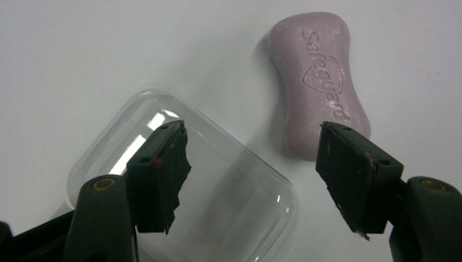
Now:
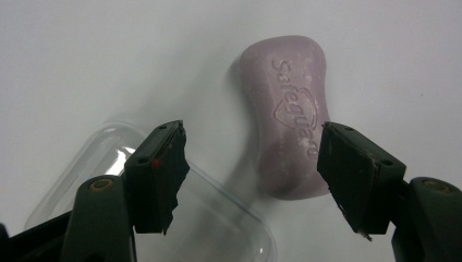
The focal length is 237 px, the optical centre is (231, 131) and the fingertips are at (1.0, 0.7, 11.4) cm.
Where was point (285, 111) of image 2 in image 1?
[313, 76]
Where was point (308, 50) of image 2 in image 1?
[336, 23]
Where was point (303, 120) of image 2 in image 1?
[330, 85]
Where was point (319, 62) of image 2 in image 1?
[345, 35]
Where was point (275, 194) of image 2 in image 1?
[300, 155]
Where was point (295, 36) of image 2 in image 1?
[323, 12]
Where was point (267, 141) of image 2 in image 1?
[295, 104]
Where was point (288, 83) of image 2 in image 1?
[316, 51]
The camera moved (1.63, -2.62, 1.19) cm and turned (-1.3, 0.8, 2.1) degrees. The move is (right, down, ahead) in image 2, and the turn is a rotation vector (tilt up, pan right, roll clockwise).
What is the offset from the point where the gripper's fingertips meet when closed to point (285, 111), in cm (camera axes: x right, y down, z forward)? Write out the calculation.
In image 1: (313, 76)
Lens distortion: small
With the camera's turn undone = (313, 76) rotated by (1.3, -0.8, -2.1) degrees = (308, 68)
Disparity in y = 68 - 111 = -43 px
Pixels from centre = 68 - 131 = -63 px
Depth = (focal length · move down - pixels from centre · move ahead) / disparity = (237 · (-2.62) - (-63) · 1.19) / (-43) = (-620.94 - (-74.97)) / (-43) = -545.97 / (-43) = 12.7 cm
Right of the camera = (x - centre x) · depth / focal length = (285 - 231) · 12.7 / 237 = 2.9 cm
Down from the camera = (y - centre y) · depth / focal length = (111 - 131) · 12.7 / 237 = -1.1 cm
Offset = (right, down, depth) - fingertips = (2.9, -1.1, 12.7) - (1.0, 0.7, 11.4) = (1.9, -1.8, 1.3) cm
If I closed now, would that point be between the fingertips? no
